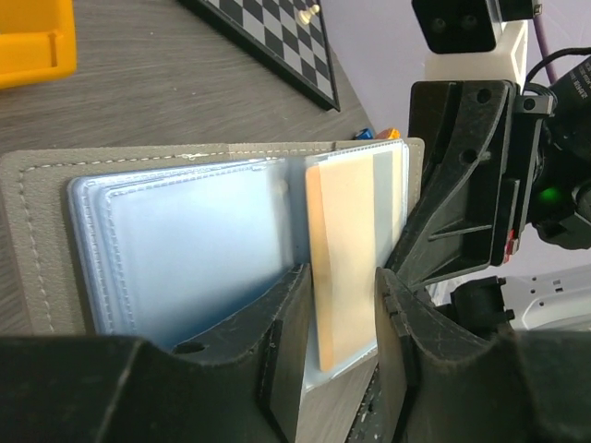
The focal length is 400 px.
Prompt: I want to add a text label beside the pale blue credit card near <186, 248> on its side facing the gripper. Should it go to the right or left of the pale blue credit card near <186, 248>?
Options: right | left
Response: right

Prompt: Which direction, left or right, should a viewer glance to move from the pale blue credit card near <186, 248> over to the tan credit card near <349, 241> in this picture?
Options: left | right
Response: right

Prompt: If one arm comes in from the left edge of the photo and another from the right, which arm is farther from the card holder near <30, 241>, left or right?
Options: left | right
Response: right

